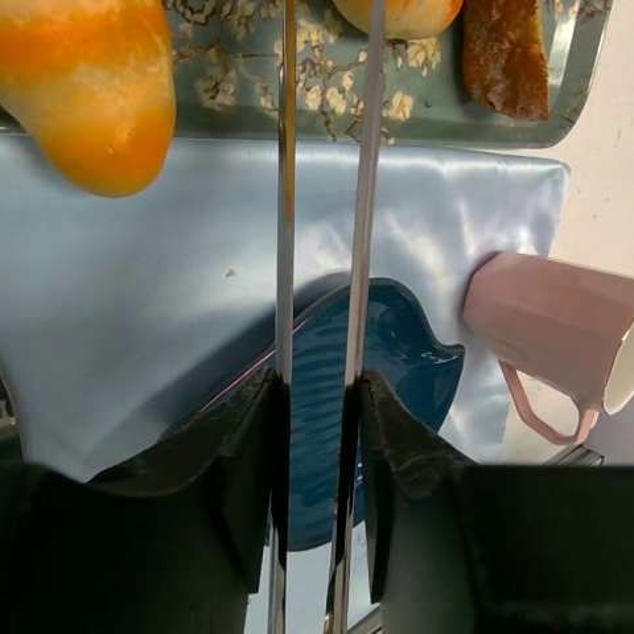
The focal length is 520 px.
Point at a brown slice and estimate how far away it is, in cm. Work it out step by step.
Position in the image: (503, 56)
Edges: (462, 60), (546, 60)
Size in pixels = 546 − 462 = 84 px
Actual size ≈ 4.2 cm
Depth = focal length × actual size / size in pixels = 520 × 4.2 / 84 = 26.0 cm
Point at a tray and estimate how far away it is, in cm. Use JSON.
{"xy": [225, 38], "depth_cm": 18.8}
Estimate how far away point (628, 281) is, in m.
0.298
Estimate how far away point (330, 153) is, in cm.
23.5
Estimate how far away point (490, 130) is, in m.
0.311
